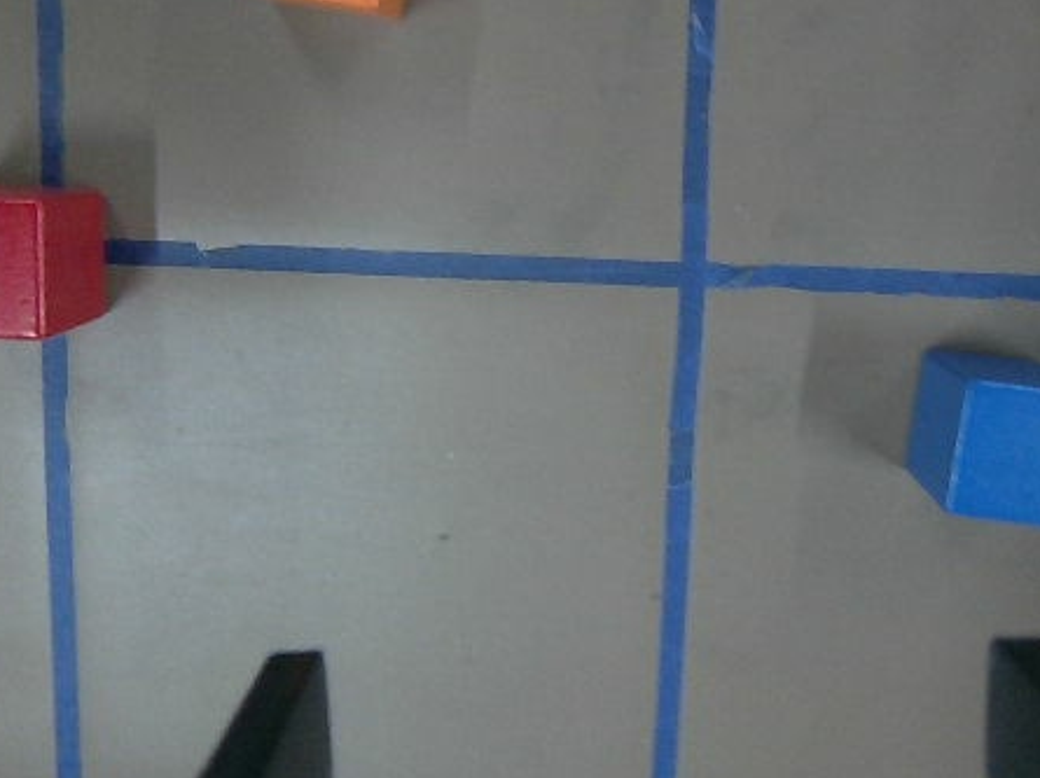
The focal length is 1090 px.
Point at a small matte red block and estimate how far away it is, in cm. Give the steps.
Position in the image: (1, 260)
Edge pixels: (4, 190), (4, 337)
Apparent size = 337 - 190 = 147 px
Actual size ≈ 5.1 cm
Distance = focal length · actual size / apparent size = 1090 · 5.1 / 147 = 37.8 cm
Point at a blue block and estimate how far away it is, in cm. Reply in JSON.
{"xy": [1003, 442], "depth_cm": 37.8}
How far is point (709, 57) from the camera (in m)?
0.409
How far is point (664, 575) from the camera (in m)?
0.438
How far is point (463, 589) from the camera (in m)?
0.439
